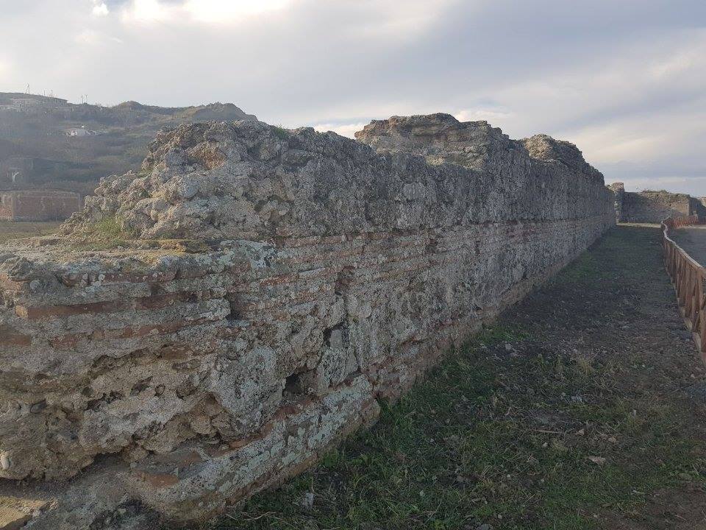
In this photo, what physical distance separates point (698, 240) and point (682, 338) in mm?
13561

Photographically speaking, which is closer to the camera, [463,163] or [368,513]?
[368,513]

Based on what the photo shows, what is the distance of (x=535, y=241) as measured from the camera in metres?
9.28

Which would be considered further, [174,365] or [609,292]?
[609,292]

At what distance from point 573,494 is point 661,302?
21.0 ft

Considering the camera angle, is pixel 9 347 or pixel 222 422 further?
pixel 222 422

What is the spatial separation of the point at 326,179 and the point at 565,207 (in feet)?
30.9

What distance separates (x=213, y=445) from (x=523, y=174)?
23.4 feet

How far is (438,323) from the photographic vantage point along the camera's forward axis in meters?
5.47

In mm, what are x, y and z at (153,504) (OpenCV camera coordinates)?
(-1072, 1286, 2639)

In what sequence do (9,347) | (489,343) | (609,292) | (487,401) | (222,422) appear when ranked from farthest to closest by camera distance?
1. (609,292)
2. (489,343)
3. (487,401)
4. (222,422)
5. (9,347)

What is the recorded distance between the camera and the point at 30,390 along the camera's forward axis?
2506 millimetres

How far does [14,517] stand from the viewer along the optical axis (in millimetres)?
2369

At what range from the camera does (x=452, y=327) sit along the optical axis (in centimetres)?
579

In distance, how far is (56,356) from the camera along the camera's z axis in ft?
8.14

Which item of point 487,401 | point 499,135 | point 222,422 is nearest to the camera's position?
point 222,422

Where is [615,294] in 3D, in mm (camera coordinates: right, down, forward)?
(4854, 536, 9070)

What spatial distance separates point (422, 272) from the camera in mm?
5145

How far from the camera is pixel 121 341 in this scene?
260 cm

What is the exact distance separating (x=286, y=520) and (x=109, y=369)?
1.33 meters

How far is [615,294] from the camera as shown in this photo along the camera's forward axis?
29.6ft

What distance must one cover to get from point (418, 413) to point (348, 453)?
0.99 metres

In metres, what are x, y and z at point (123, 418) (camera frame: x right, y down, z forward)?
(-1.24, 0.83, 2.66)
